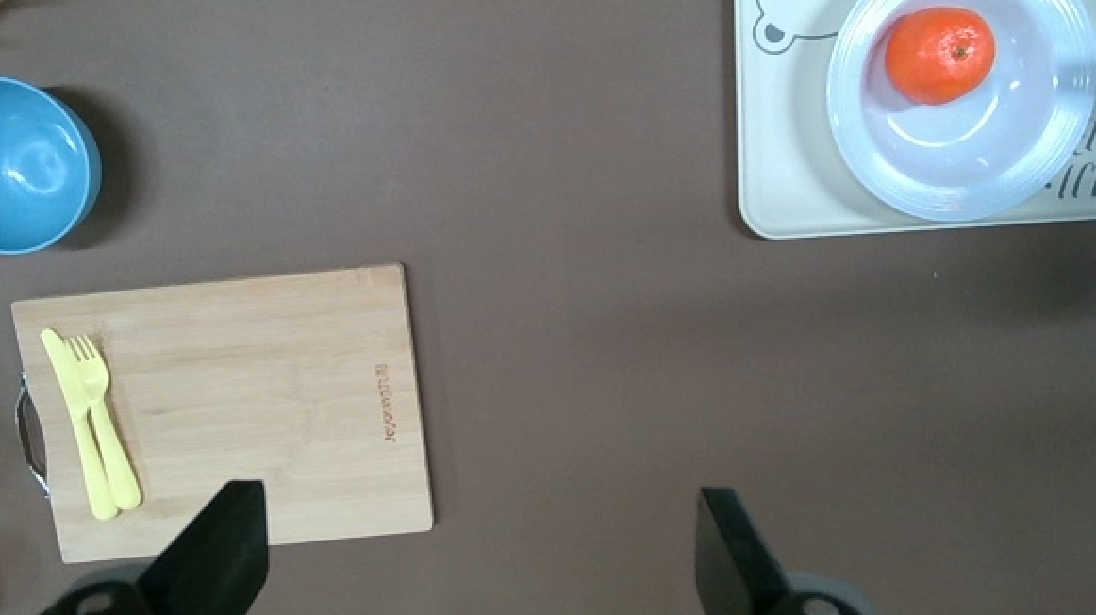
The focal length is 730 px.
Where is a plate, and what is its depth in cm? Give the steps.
Pixel: (961, 159)
Opposite edges: (843, 23), (1077, 140)
Span in pixels = √((1077 - 843)² + (140 - 23)²) = 262 px
True span ≈ 22.8 cm
Distance from the camera = focal length × true span / span in pixels = 730 × 22.8 / 262 = 63.5 cm
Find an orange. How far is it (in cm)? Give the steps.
Pixel: (940, 46)
Opposite edges: (940, 8), (940, 102)
Span in pixels = 102 - 8 = 94 px
True span ≈ 7.2 cm
Distance from the camera = focal length × true span / span in pixels = 730 × 7.2 / 94 = 55.9 cm
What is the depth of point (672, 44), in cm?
60.5
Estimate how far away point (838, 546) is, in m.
0.67
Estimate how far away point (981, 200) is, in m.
0.62
